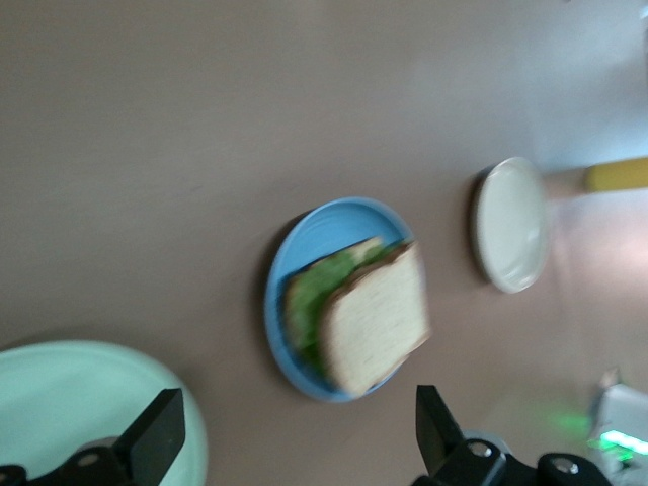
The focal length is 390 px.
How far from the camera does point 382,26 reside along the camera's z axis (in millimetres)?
457

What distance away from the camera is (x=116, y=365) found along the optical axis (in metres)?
0.272

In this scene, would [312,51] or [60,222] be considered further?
[312,51]

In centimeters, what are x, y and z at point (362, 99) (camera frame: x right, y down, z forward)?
(4.0, -16.5, 43.6)

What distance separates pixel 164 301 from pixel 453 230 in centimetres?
37.9

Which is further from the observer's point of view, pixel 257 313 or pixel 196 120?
pixel 257 313

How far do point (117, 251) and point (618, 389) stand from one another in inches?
39.47

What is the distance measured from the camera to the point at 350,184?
424 millimetres

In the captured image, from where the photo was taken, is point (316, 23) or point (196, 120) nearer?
point (196, 120)

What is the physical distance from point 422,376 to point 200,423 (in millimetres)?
281

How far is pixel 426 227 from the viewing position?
498 millimetres

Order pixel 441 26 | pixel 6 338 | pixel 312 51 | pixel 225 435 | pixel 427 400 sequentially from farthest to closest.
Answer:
pixel 441 26 → pixel 312 51 → pixel 225 435 → pixel 6 338 → pixel 427 400

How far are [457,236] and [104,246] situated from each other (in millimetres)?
424

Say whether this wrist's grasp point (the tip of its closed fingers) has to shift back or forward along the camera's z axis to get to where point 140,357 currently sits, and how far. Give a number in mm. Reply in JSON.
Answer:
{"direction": "forward", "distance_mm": 116}

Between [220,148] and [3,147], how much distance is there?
146mm

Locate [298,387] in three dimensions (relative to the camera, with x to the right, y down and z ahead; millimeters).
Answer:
(-28, 136, 381)

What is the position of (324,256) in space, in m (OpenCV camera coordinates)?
(-0.003, 0.009, 0.395)

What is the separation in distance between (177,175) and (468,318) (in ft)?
1.400

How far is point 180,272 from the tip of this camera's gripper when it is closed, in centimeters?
19.0

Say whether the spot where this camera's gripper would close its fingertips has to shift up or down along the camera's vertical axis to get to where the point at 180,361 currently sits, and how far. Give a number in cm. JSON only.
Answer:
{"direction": "down", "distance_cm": 3.0}

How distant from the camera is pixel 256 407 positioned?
0.354 metres

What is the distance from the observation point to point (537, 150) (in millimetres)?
680

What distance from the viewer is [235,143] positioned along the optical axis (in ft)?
1.132

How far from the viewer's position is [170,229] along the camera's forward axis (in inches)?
12.25

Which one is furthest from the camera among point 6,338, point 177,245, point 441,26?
point 441,26

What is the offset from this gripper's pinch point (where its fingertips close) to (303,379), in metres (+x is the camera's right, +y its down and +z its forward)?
(-0.012, 0.058, 0.194)

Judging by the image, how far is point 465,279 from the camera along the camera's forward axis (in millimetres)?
547
